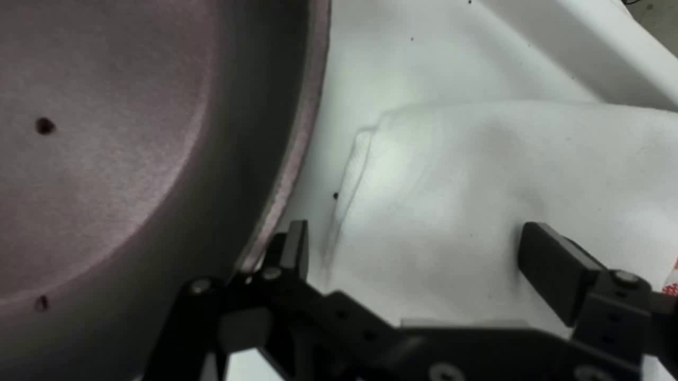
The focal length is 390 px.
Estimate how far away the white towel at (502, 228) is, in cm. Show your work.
Actual size ≈ 9.5 cm
Endpoints: (498, 319), (508, 102)
Apparent size = √((508 - 498)² + (319 - 102)²) = 217 px
Distance from the camera = focal length · actual size / apparent size = 390 · 9.5 / 217 = 17.1 cm
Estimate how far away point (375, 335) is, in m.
0.084
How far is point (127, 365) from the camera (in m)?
0.130
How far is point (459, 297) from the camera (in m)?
0.174
